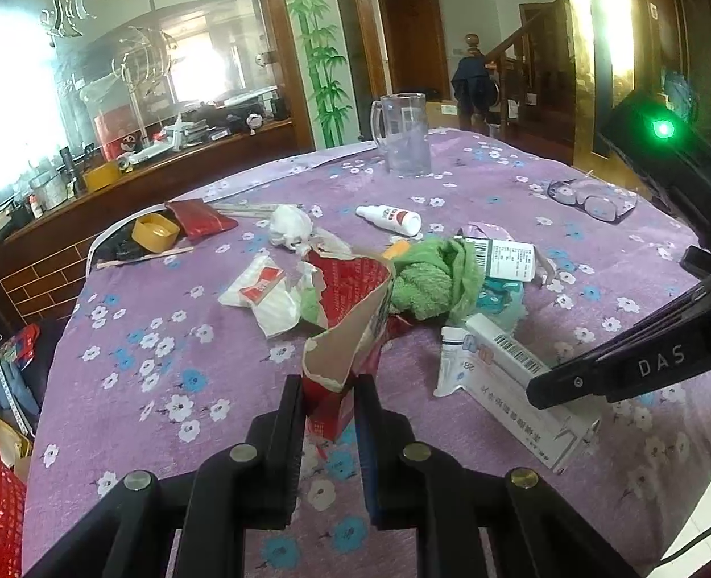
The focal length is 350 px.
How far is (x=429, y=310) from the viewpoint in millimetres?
257

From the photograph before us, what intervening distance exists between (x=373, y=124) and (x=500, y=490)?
66.9cm

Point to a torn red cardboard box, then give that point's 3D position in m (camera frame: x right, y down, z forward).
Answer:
[350,324], at (-0.001, 0.011, 0.104)

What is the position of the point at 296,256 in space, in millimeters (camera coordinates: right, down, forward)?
(-72, -39, 418)

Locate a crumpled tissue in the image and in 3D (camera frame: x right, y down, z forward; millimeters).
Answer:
(290,227), at (-77, -74, 413)

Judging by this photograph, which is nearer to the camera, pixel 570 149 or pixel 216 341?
pixel 216 341

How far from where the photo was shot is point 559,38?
2.304 meters

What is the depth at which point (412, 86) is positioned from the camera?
4.285m

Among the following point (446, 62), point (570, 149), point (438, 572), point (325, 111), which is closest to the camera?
point (438, 572)

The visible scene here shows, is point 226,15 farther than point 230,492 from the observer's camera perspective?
Yes

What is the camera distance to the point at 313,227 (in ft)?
1.501

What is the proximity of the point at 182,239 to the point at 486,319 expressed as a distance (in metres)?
0.479

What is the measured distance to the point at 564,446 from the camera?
6.56 inches

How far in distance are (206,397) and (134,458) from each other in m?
0.081

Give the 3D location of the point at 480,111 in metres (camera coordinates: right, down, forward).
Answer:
(1.167, -1.616, 2.772)

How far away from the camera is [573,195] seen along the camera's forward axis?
466mm

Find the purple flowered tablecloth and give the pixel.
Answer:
[197,335]

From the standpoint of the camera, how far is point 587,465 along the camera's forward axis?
167mm

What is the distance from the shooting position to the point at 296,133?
898 millimetres

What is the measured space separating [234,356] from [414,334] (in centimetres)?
15.7

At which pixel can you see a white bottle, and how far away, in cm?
[390,219], 43.2 cm

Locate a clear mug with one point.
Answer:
(404, 133)

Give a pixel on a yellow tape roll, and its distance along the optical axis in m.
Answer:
[155, 231], 0.478 m
